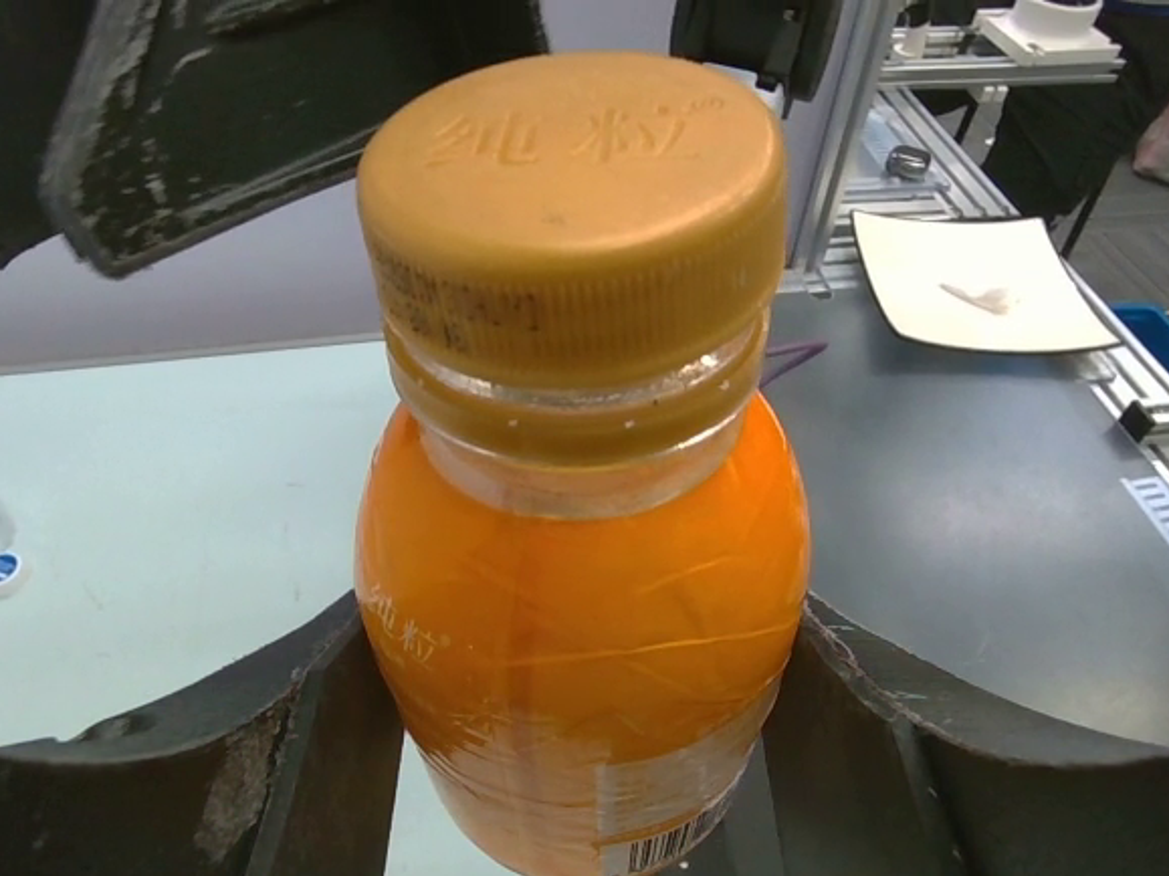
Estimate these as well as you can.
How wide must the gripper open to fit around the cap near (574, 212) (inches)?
1.4 in.
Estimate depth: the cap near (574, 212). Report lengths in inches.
2.4 in.
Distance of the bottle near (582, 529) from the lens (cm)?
8.2 cm.
